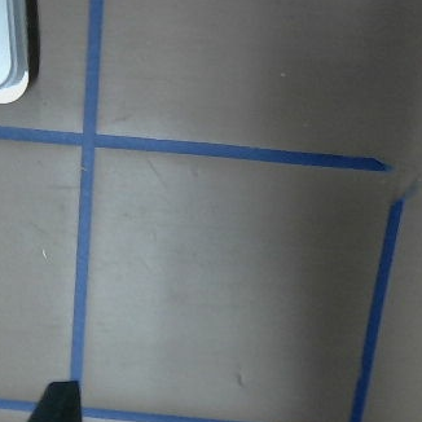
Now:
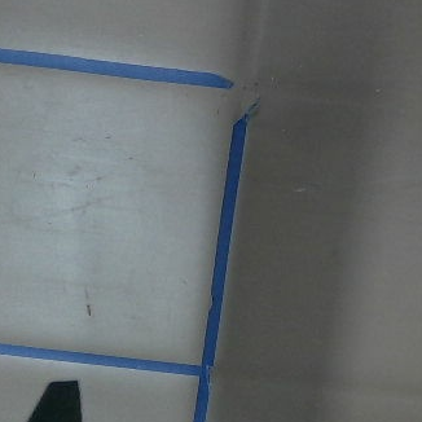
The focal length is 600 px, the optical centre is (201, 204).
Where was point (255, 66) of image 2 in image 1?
[413, 152]
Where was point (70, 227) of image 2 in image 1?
[227, 303]
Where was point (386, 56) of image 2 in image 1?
out of view
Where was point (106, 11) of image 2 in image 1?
[272, 103]
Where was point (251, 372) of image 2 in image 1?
out of view
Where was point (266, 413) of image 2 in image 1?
out of view
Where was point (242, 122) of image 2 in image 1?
[399, 202]
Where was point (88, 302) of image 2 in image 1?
[241, 373]
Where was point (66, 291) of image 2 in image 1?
[220, 363]
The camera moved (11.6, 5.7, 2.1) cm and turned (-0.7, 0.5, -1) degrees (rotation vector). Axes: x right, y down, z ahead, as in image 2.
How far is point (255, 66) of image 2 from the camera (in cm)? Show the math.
Same point in image 1: (413, 152)
Lens distortion: small
With the camera's turn undone = (413, 152) rotated by (0.7, -0.5, 1) degrees = (408, 148)
Disparity in x = 408 - 255 = 153 px
Pixels from centre = 408 - 201 = 207 px
Depth = (focal length * move right - pixels from centre * move ahead) / disparity = (600 * 11.6 - 207 * 2.1) / 153 = (6960 - 434.7) / 153 = 6525.3 / 153 = 42.6 cm
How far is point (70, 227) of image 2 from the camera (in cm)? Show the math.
Same point in image 1: (227, 303)
Lens distortion: small
With the camera's turn undone = (227, 303) rotated by (0.7, -0.5, 1) degrees = (220, 296)
Disparity in x = 220 - 70 = 150 px
Pixels from centre = 220 - 201 = 19 px
Depth = (focal length * move right - pixels from centre * move ahead) / disparity = (600 * 11.6 - 19 * 2.1) / 150 = (6960 - 39.9) / 150 = 6920.1 / 150 = 46.1 cm
